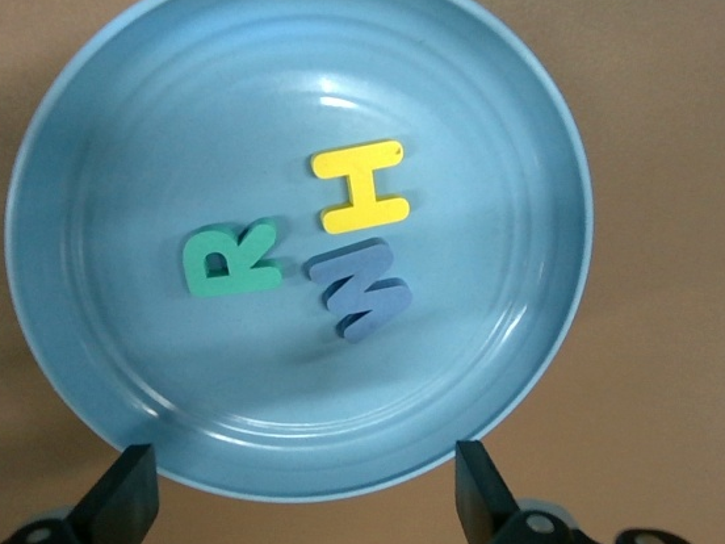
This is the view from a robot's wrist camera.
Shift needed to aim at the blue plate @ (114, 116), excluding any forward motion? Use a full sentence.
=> In its own frame, the gripper should go toward the blue plate by 60 mm to the left and 106 mm up.
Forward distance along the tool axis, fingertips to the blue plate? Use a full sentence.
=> For the fingertips to be even with the blue plate, the arm must advance 8 mm.
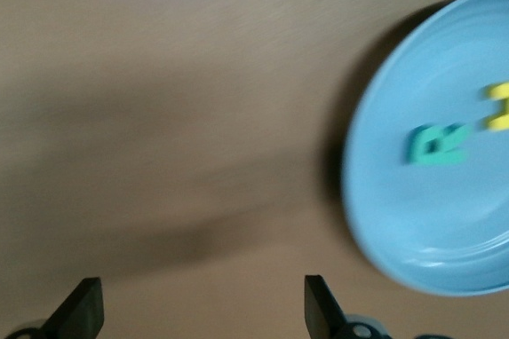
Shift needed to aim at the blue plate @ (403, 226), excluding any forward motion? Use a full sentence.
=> In its own frame, the gripper should go toward the blue plate by 133 mm to the right and 2 mm up.
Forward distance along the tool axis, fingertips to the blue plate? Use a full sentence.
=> For the fingertips to be even with the blue plate, the arm must advance 71 mm.
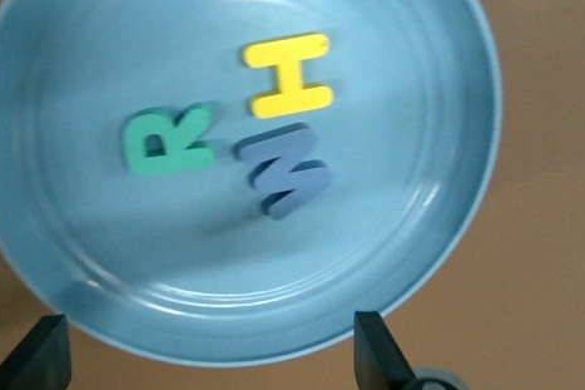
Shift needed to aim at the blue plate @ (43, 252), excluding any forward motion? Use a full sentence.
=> In its own frame, the gripper should go toward the blue plate by 69 mm to the left and 13 mm up.
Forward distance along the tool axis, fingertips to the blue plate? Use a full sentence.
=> For the fingertips to be even with the blue plate, the arm must advance 30 mm.
